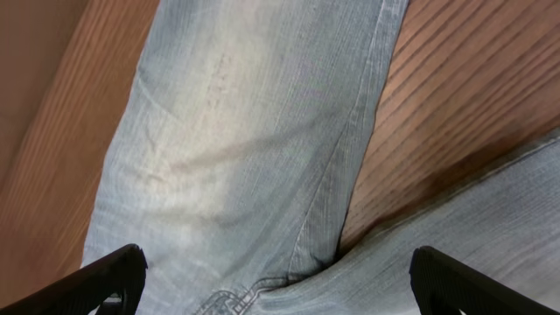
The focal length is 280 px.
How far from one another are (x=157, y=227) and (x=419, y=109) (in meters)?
0.285

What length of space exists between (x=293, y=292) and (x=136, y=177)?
0.684 feet

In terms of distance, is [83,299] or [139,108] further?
[139,108]

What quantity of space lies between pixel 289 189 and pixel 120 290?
179 millimetres

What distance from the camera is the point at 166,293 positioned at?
324 millimetres

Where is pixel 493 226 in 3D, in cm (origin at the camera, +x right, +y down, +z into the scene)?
(15.2, 4.9, 19.7)

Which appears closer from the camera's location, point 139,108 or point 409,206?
point 409,206

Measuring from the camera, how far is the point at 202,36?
0.264 metres

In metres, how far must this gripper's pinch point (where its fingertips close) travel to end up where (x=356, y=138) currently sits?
0.151

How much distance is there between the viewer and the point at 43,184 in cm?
38.5

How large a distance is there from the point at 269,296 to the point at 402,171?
17.1cm

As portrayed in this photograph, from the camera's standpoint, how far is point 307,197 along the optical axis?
246 mm

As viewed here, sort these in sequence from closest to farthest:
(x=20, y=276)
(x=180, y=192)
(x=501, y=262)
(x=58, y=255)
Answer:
(x=501, y=262) < (x=180, y=192) < (x=58, y=255) < (x=20, y=276)

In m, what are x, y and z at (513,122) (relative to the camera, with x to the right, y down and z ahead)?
(0.156, -0.022, 0.186)

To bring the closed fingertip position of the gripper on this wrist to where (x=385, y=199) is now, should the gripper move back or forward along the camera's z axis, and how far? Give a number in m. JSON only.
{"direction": "forward", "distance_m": 0.127}

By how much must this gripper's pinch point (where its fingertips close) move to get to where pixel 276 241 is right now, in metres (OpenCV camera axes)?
(-0.001, 0.045, 0.168)

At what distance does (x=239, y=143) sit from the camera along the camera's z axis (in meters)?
0.264

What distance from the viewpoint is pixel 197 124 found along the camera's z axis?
10.96 inches

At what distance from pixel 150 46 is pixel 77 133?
0.154 m

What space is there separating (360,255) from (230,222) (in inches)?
4.88

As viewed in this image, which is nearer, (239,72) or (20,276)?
(239,72)

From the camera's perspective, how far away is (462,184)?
0.660 feet

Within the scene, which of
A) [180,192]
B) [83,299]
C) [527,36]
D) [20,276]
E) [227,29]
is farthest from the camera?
[20,276]

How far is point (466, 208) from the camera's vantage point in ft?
0.663

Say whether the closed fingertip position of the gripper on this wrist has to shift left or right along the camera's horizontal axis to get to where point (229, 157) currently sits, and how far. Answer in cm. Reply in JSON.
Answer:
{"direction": "left", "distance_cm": 4.5}

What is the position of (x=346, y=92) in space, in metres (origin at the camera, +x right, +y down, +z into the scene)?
(0.054, -0.050, 0.223)

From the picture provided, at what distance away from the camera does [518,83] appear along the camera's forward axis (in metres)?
0.182
